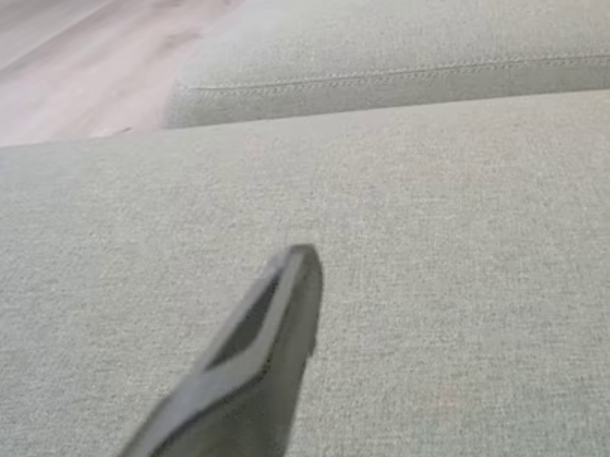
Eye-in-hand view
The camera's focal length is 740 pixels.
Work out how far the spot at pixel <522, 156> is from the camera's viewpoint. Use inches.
14.4

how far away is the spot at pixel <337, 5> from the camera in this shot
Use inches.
30.8

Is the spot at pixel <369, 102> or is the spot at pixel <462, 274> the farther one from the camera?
spot at pixel <369, 102>

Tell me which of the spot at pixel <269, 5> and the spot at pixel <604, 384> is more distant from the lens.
spot at pixel <269, 5>

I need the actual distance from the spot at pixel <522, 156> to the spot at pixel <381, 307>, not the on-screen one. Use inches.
5.3

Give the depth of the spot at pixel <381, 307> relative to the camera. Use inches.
11.0

